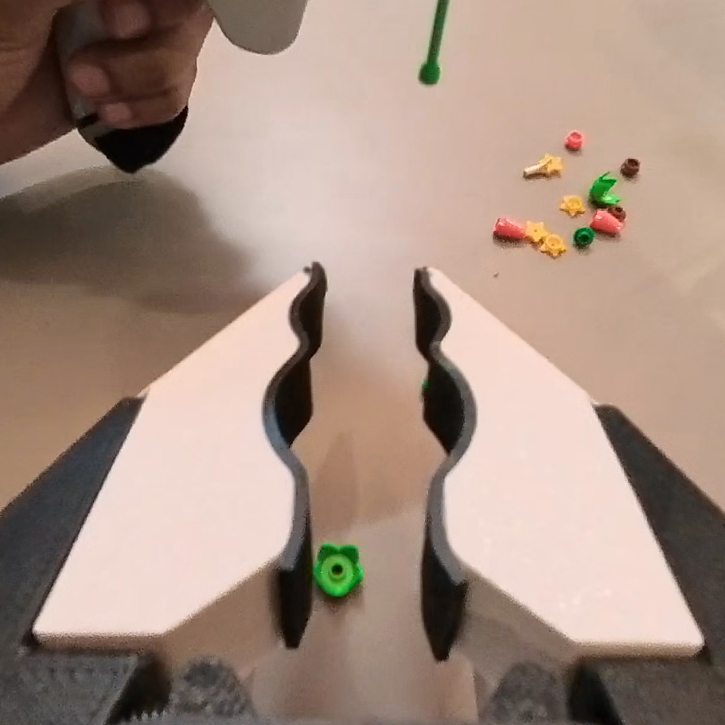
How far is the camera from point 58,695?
0.061m

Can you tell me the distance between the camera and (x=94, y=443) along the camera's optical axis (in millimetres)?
87

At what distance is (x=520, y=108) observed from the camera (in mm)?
286

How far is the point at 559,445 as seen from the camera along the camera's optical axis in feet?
0.285

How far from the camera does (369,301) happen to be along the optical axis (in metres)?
0.232

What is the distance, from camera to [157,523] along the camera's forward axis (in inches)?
3.01

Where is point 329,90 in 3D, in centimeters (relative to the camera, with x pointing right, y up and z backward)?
(-1.4, 12.6, -28.5)

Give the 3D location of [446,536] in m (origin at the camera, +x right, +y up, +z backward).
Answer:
(0.010, -0.020, -0.075)

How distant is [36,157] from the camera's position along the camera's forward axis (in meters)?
0.256

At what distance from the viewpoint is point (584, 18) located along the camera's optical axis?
0.322 m

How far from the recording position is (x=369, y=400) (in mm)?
214
